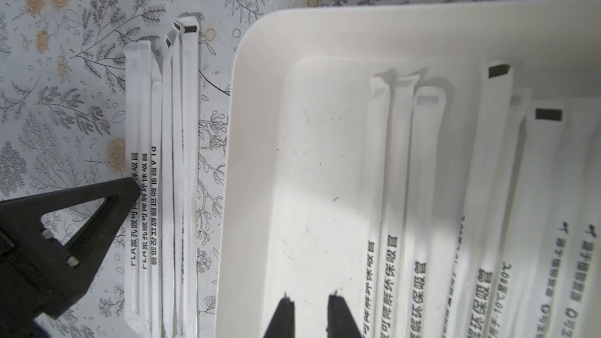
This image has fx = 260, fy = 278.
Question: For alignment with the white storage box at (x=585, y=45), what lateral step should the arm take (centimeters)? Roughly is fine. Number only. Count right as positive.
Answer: 11

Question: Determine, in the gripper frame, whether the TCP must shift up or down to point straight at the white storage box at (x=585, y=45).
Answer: up

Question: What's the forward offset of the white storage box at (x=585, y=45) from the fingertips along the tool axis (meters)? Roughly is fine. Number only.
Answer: 0.05

